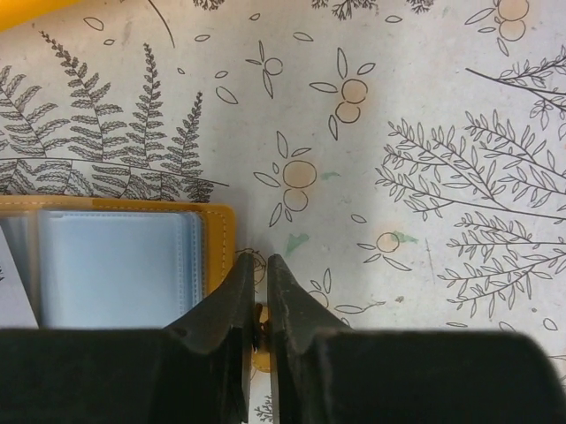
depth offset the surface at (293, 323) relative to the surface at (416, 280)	-71 mm.
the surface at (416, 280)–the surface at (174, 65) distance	126 mm.
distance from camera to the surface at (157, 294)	146 mm.
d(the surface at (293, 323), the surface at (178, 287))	78 mm.
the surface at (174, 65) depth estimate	146 mm.
